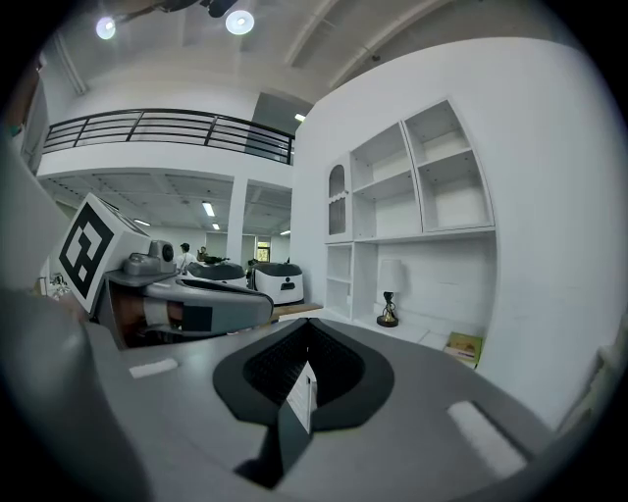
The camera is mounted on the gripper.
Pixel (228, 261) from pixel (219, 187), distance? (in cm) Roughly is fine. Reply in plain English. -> The distance from pixel (228, 261) to pixel (219, 187) is 232 cm.
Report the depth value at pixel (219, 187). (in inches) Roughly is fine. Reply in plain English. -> Looking through the camera, pixel (219, 187) is about 110 in away.
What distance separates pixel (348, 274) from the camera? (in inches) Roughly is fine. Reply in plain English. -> From the viewpoint of this photo, pixel (348, 274) is 48 in away.
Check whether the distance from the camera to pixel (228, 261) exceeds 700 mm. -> Yes
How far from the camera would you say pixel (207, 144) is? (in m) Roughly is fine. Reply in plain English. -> From where the picture was taken, pixel (207, 144) is about 1.83 m away.
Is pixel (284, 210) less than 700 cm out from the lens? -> Yes
